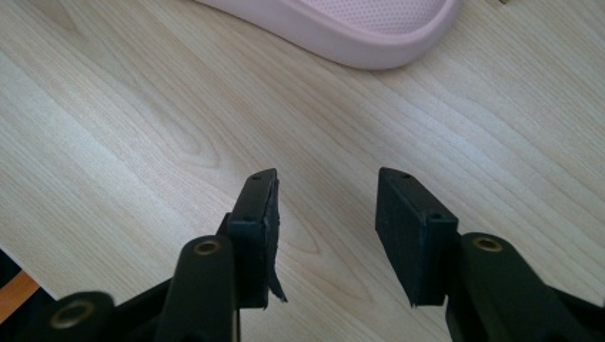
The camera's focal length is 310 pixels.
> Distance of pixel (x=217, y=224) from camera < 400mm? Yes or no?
Yes.
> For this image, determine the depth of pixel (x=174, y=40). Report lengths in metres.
Maybe 0.184m.
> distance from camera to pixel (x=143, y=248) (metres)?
About 0.176m.
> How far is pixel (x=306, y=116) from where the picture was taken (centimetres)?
Around 18.1cm.
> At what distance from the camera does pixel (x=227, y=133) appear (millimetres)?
181mm, roughly.
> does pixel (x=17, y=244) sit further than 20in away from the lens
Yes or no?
No.
